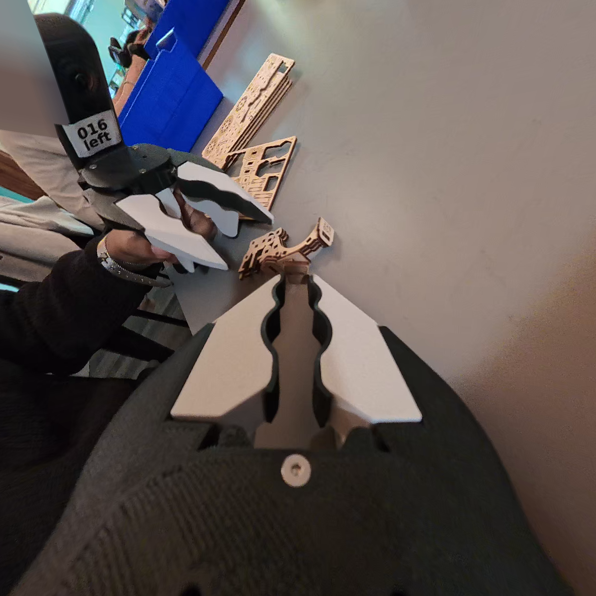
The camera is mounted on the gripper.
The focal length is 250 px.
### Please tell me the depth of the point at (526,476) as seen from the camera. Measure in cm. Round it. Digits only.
9

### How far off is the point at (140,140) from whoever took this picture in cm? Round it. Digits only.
43

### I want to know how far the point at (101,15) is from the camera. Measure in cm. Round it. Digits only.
384

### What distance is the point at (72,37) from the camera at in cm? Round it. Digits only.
15

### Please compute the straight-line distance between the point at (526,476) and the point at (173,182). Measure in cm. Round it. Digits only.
29

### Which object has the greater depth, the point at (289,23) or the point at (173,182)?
point at (289,23)

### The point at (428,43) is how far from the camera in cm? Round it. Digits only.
18

